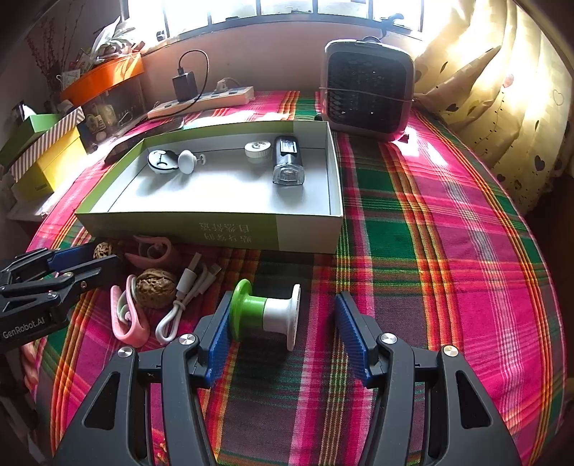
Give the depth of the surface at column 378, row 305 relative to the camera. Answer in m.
Close to 0.122 m.

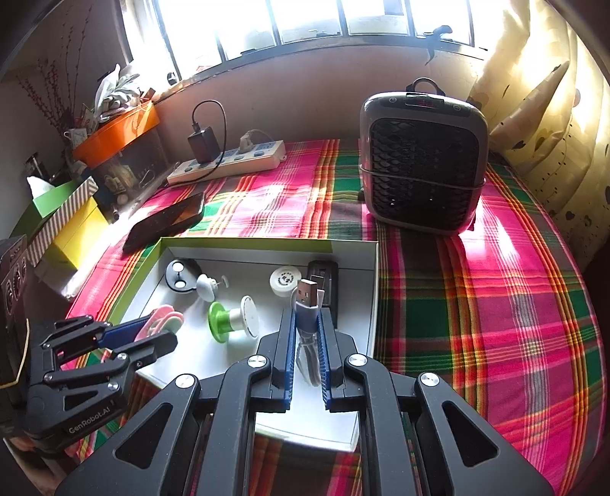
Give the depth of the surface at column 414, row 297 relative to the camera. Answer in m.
Close to 0.176 m.

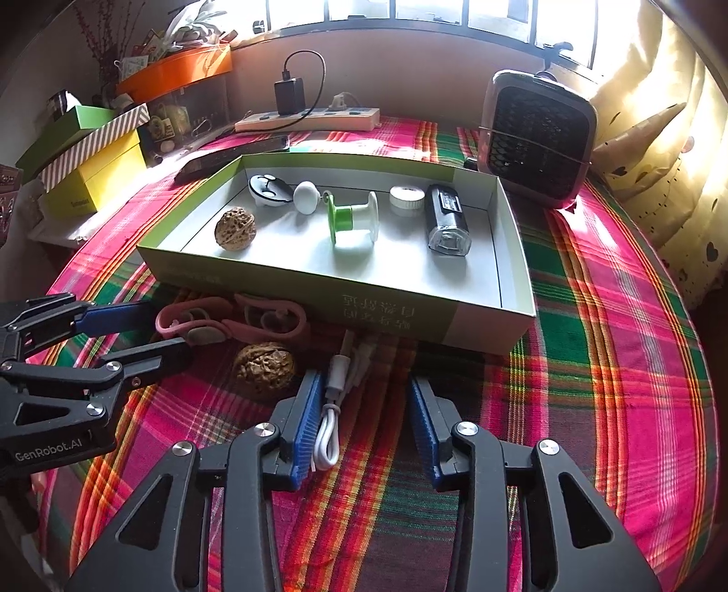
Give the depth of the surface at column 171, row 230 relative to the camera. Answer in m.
Close to 0.172 m.

